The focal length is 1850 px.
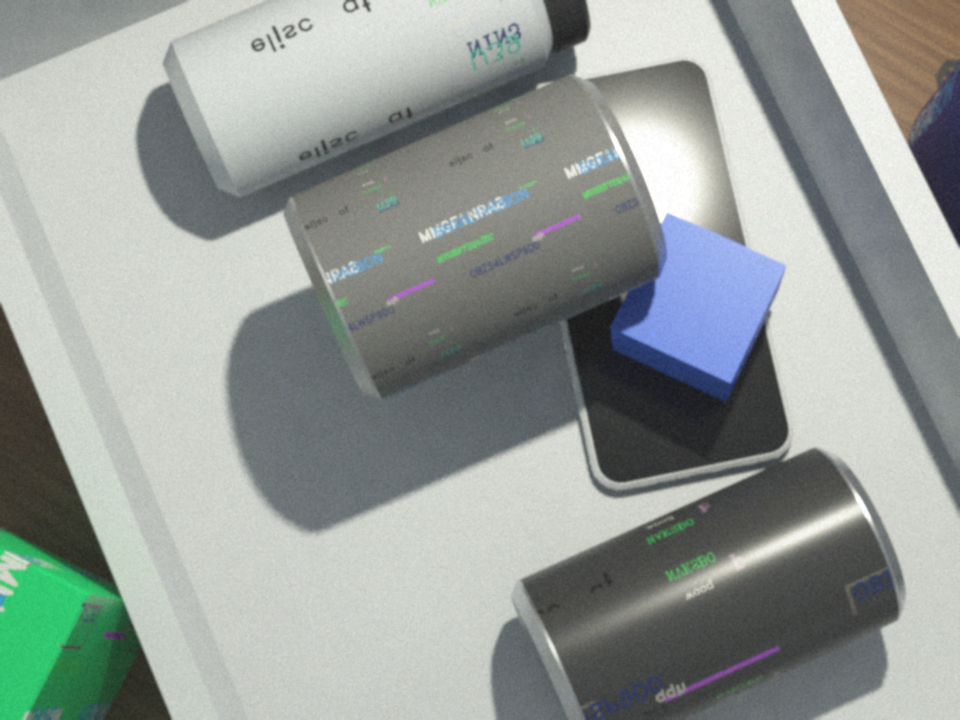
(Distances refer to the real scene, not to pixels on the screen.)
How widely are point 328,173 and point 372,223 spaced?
0.121 meters

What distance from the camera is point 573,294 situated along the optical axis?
598 millimetres

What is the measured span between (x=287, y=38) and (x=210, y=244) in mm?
91

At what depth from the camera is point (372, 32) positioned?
645 mm

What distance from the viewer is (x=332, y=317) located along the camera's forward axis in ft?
1.908

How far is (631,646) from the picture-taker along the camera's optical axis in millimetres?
605

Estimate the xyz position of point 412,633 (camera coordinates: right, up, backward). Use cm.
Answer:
(-2.4, -9.9, -67.0)

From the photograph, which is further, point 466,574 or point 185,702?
point 466,574

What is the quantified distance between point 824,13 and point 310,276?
7.93 inches

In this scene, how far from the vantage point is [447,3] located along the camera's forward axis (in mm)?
647

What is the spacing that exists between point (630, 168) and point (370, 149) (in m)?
0.148

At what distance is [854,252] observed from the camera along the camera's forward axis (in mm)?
689

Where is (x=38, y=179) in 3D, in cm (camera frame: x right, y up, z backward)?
(-16.7, 6.8, -69.8)

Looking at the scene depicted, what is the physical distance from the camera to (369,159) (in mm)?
700

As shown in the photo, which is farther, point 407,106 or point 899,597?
point 407,106

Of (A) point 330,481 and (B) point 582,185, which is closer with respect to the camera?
(B) point 582,185

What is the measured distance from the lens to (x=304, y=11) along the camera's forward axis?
0.648 meters
